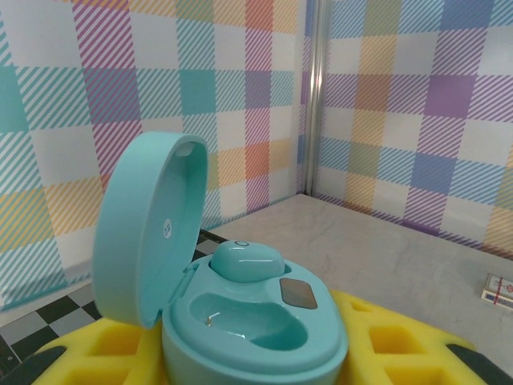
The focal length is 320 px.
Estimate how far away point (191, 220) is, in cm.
9.6
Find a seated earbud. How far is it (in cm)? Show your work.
Position in the image: (243, 262)
Endpoints: (211, 257), (284, 268)
Span in pixels = √((284 - 211)² + (268 - 257)²) = 74 px
Physical span ≈ 2.0 cm
Distance from the camera = focal length · physical span / span in pixels = 320 · 2.0 / 74 = 8.6 cm
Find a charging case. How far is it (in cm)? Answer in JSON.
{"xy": [273, 330], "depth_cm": 6.7}
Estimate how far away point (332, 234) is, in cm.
70.2
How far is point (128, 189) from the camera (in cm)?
5.3
